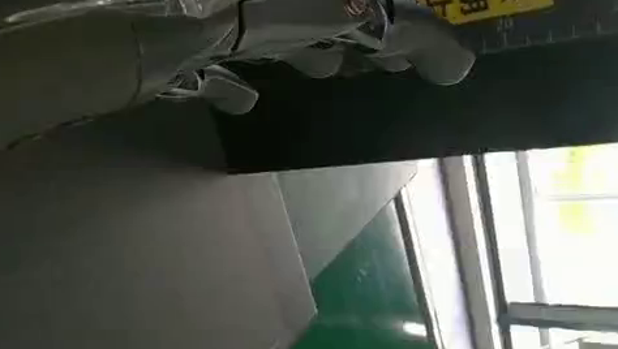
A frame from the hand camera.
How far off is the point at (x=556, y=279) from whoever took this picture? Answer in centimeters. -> It's roughly 233cm from the lens.
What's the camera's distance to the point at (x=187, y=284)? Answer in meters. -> It's roughly 0.34m from the lens.
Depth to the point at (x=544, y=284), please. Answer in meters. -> It's 2.37m away.
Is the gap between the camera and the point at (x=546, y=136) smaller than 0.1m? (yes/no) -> no
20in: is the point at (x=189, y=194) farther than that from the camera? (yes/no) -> no
